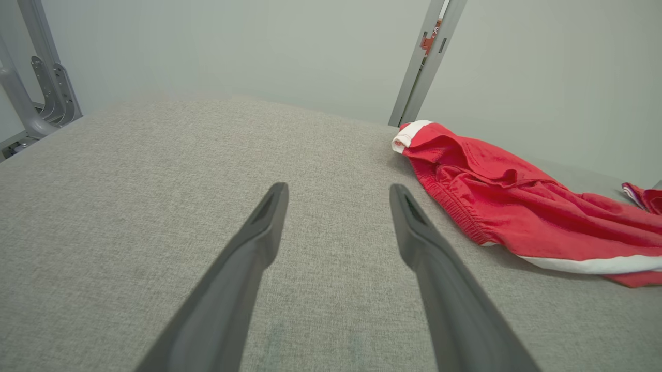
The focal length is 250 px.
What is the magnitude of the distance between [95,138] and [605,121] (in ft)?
3.875

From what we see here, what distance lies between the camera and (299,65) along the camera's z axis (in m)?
0.669

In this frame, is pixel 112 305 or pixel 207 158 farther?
pixel 207 158

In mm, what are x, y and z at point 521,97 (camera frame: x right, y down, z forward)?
(533, -221, 694)

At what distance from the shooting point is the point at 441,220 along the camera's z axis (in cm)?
24.9

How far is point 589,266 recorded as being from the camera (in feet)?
0.715

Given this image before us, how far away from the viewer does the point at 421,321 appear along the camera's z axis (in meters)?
0.173

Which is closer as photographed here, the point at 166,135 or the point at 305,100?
the point at 166,135

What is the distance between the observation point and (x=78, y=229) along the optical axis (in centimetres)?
17.6

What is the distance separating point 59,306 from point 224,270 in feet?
0.525

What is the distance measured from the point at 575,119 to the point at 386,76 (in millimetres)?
586

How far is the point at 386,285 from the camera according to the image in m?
0.187

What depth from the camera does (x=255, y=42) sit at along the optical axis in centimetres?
63.9

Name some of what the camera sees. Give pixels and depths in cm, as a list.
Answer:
- garment [512, 206]: 24.7 cm

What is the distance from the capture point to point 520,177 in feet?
0.834

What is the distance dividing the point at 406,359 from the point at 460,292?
0.128 m

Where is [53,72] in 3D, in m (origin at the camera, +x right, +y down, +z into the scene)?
(-0.810, -0.303, 0.686)
